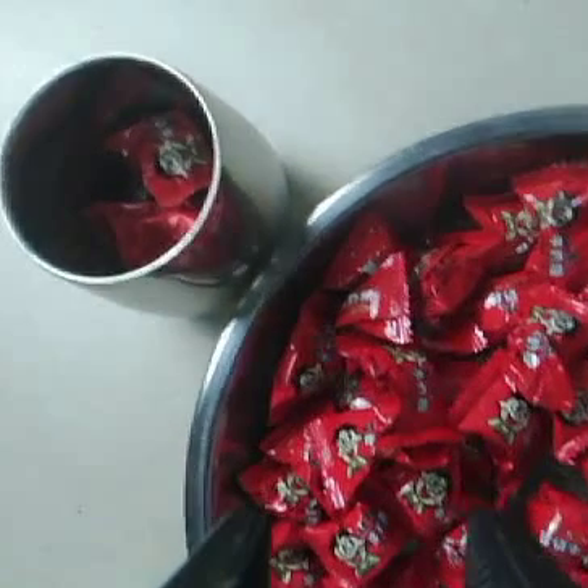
Operator: Turning the photo 90 degrees so its left edge becomes the bottom, would the cup be above or below the gripper?
(A) above (B) below
Robot: B
Operator: If you counted objects on each side of the photo's vertical midline, which side's count, left or right, would include the cup?
(A) left (B) right
Robot: A
